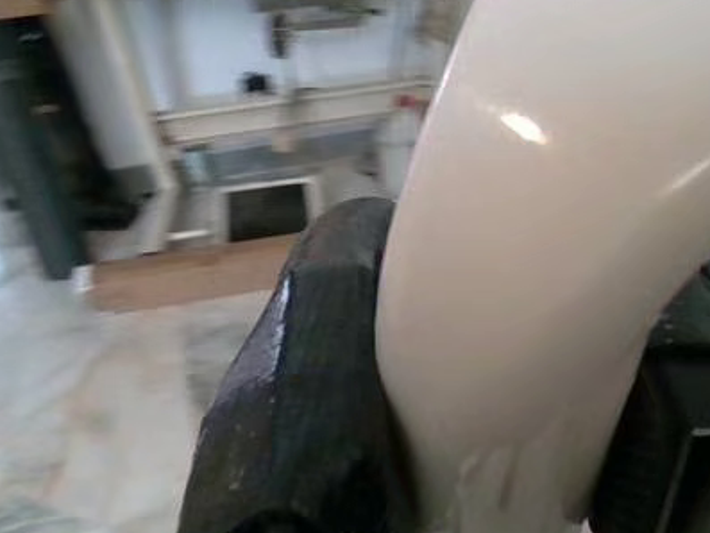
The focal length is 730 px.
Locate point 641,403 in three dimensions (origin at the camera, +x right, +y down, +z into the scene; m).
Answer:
(0.025, 0.012, 0.063)

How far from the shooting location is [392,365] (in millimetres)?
62

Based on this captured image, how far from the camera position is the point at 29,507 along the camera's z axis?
108.7 cm

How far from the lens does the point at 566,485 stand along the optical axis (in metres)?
0.066

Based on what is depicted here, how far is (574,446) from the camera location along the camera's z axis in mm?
62

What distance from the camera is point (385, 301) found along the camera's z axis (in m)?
0.061

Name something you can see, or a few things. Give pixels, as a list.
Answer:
- dustpan handle (601, 169)

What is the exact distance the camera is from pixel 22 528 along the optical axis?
1.058 metres

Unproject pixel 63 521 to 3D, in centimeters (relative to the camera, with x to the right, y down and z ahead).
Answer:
(-41.6, 36.4, 105.8)

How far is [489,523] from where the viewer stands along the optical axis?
67mm

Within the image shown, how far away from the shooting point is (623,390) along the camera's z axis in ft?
0.196
